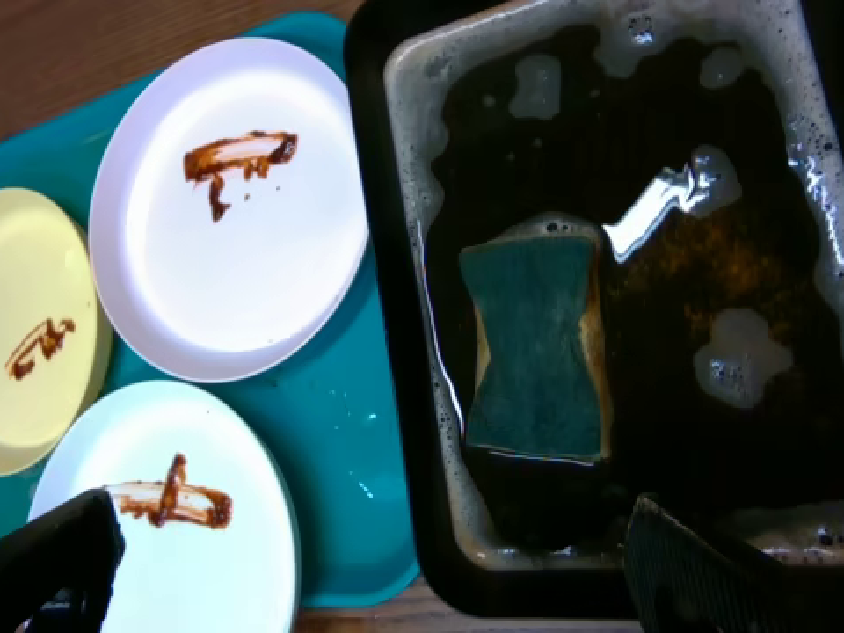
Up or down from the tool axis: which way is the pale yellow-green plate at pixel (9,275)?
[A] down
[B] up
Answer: [A] down
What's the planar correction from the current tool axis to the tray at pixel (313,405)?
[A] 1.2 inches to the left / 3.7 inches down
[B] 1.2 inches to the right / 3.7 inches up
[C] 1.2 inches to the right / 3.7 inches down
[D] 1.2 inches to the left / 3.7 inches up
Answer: [A] 1.2 inches to the left / 3.7 inches down
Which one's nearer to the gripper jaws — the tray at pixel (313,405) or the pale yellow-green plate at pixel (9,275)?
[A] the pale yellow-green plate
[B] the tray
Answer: [B] the tray
